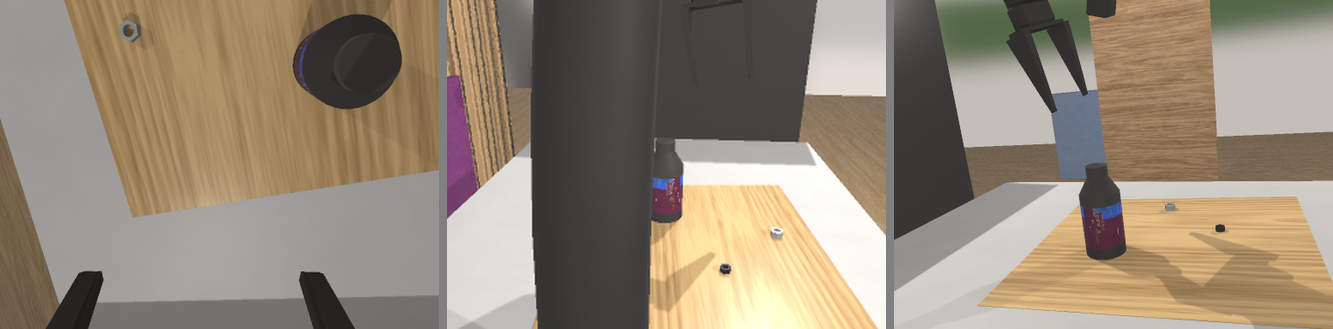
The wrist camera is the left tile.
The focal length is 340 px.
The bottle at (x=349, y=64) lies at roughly 7 inches from the camera.
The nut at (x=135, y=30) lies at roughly 11 inches from the camera.
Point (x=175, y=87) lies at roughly 12 inches from the camera.
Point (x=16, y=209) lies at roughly 49 inches from the camera.
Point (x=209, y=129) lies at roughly 13 inches from the camera.
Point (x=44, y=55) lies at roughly 12 inches from the camera.
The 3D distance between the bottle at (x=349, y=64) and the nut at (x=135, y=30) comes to 8 inches.
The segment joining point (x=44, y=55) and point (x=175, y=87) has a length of 5 inches.
